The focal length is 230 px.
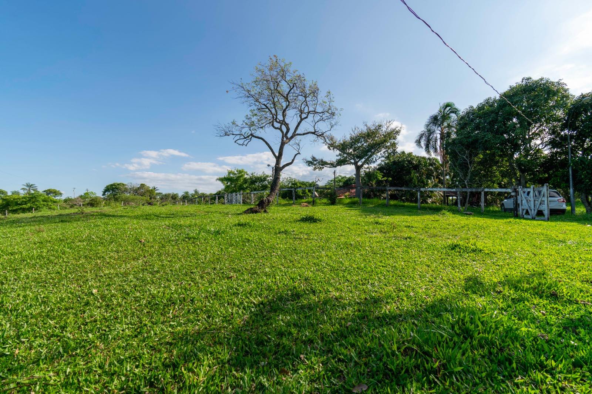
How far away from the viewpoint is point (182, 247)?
5.08 metres

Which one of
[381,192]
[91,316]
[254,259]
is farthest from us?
[381,192]

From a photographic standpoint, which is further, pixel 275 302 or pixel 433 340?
pixel 275 302

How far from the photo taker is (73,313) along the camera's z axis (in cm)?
260

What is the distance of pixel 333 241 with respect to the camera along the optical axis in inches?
224

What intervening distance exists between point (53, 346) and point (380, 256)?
4.61 m

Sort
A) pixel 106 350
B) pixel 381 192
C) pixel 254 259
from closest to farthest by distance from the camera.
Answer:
pixel 106 350, pixel 254 259, pixel 381 192

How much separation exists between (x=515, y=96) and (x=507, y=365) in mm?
20957

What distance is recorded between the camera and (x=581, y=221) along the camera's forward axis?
9.80m

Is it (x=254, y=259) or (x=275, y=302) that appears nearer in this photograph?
(x=275, y=302)

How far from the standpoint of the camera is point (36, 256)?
14.2 feet

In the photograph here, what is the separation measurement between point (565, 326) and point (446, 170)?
27013 millimetres

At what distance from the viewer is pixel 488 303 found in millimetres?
2576

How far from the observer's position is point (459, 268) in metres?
3.77

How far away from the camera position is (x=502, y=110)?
15547 mm

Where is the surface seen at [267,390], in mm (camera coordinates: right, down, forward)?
(-205, 1401, 1632)

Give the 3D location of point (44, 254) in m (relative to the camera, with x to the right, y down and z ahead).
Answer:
(-4.92, 1.13, 4.41)

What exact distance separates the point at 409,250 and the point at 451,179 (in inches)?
911

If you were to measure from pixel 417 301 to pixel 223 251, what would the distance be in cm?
370

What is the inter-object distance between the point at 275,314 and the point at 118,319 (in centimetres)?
175

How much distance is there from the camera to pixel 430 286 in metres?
3.12

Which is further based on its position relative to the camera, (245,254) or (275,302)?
(245,254)

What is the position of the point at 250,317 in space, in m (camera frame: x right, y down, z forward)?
(-0.52, 1.37, 2.56)
